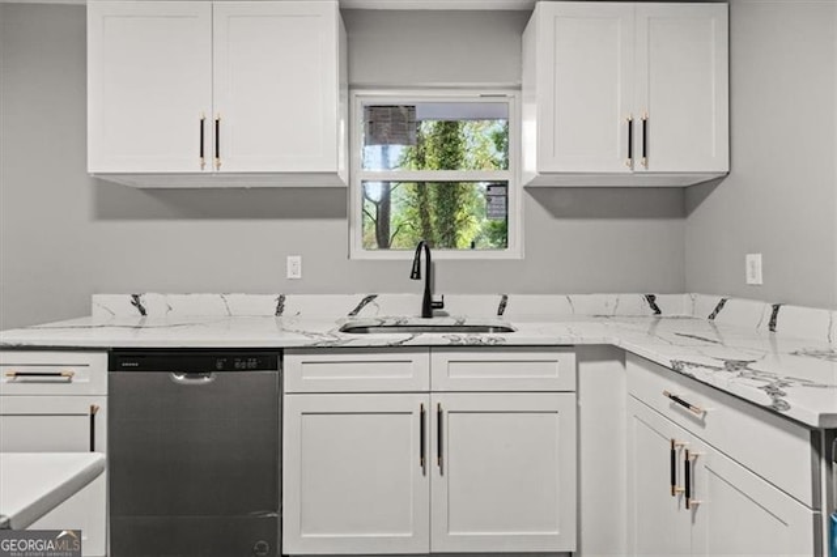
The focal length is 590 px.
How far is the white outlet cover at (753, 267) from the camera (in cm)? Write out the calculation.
Edges: (753, 253), (754, 285)
Actual size ≈ 12.1 cm
Size in the image = √((754 - 753)² + (285 - 253)²) = 32 px
Depth = focal length × actual size / size in the image = 590 × 12.1 / 32 = 223.1 cm
